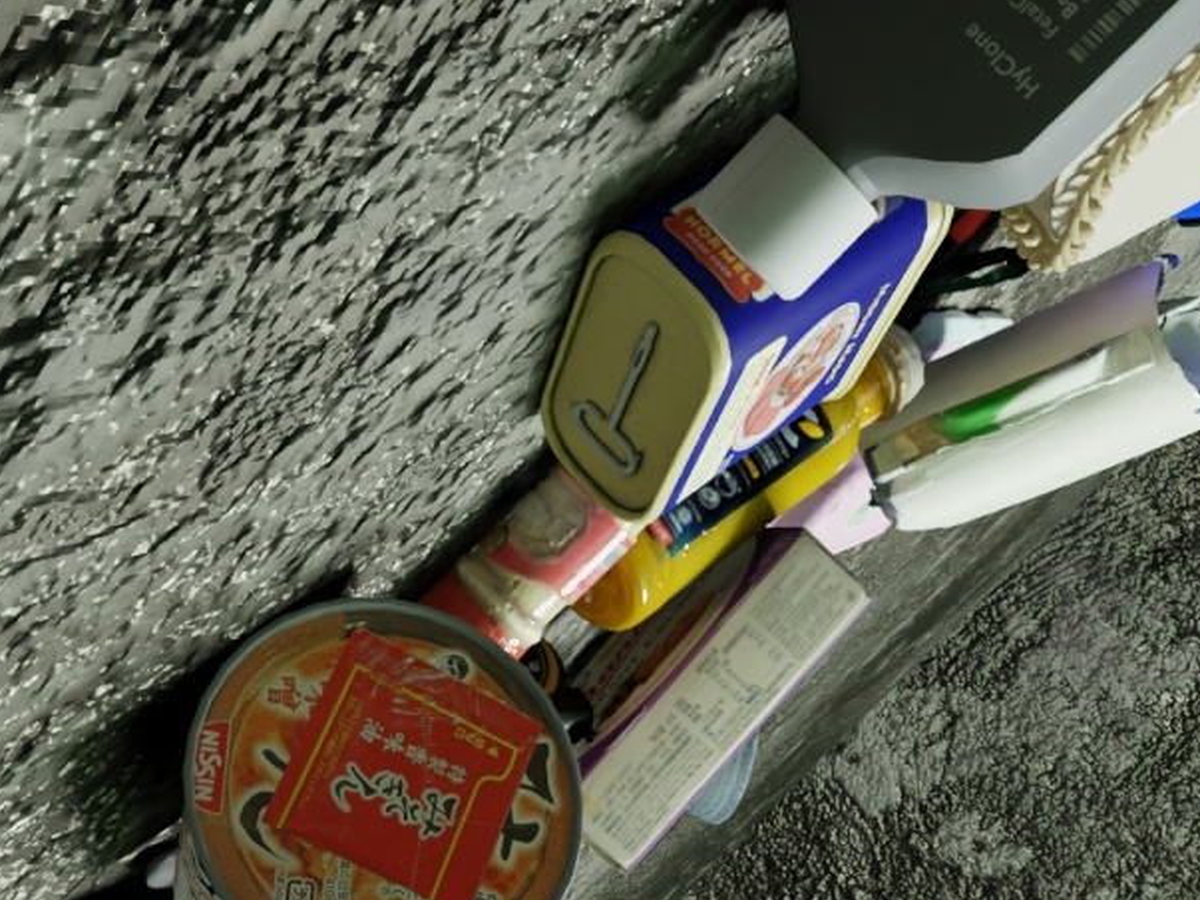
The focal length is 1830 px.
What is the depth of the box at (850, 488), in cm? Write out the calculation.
Edges: (990, 310), (819, 542)
Real span ≈ 15.2 cm
Span in pixels = √((990 - 819)² + (542 - 310)²) = 288 px
Depth = focal length × real span / span in pixels = 1830 × 15.2 / 288 = 96.6 cm
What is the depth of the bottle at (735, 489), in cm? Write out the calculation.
Edges: (589, 624), (924, 354)
Real span ≈ 16.7 cm
Span in pixels = √((924 - 589)² + (624 - 354)²) = 430 px
Depth = focal length × real span / span in pixels = 1830 × 16.7 / 430 = 71.1 cm
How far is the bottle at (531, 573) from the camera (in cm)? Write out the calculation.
Edges: (596, 498), (471, 627)
Real span ≈ 6.1 cm
Span in pixels = √((596 - 471)² + (627 - 498)²) = 180 px
Depth = focal length × real span / span in pixels = 1830 × 6.1 / 180 = 62.0 cm
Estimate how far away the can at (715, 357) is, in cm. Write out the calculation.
Edges: (564, 463), (942, 204)
Real span ≈ 13.6 cm
Span in pixels = √((942 - 564)² + (463 - 204)²) = 458 px
Depth = focal length × real span / span in pixels = 1830 × 13.6 / 458 = 54.3 cm
